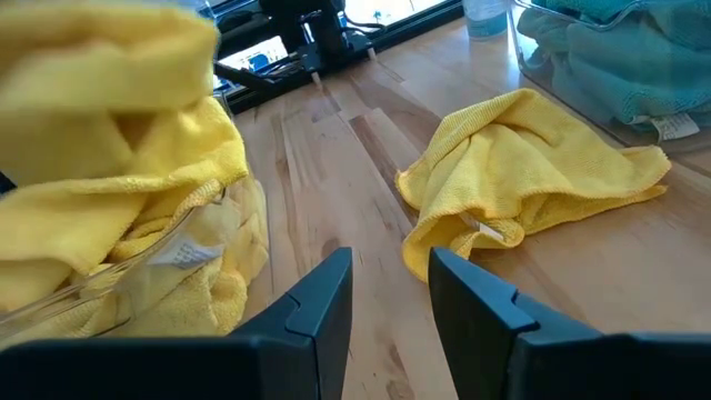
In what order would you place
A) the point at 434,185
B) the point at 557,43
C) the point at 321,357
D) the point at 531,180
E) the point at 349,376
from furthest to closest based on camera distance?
the point at 557,43 > the point at 434,185 > the point at 531,180 > the point at 349,376 > the point at 321,357

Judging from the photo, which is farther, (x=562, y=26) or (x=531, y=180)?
(x=562, y=26)

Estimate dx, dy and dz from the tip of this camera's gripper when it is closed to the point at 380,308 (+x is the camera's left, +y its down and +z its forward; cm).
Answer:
(-0.3, 5.1, 12.7)

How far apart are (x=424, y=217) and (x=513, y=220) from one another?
0.198 feet

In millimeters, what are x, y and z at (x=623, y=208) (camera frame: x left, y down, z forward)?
(-171, 4, 231)

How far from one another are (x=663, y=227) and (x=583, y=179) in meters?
0.051

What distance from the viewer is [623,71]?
260 millimetres

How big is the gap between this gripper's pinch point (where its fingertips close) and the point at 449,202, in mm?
132

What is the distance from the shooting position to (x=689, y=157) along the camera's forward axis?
0.804 feet

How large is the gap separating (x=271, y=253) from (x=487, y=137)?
0.670 feet

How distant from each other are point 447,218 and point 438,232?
0.036 ft

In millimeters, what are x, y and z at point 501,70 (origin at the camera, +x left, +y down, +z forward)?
(-172, -159, 435)

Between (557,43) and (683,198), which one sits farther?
(557,43)

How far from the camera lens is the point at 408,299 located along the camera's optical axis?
234 millimetres

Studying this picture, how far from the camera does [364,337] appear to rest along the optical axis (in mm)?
223

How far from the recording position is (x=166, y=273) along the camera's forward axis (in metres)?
0.185

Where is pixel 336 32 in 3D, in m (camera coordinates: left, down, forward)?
(0.041, -0.292, 0.622)

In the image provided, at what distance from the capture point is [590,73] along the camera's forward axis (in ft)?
0.944

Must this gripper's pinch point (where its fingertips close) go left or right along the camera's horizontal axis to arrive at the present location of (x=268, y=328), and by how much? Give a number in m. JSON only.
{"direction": "left", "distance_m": 0.026}

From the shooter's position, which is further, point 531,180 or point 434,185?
point 434,185

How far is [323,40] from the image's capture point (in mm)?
628

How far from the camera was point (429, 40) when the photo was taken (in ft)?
2.007

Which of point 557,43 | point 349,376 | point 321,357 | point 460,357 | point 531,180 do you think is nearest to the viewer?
point 321,357

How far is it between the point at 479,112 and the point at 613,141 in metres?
0.105

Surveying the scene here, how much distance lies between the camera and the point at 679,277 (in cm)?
18.8

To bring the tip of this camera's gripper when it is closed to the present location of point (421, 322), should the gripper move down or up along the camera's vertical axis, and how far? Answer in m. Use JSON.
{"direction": "down", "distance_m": 0.054}

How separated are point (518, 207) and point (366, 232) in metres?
0.118
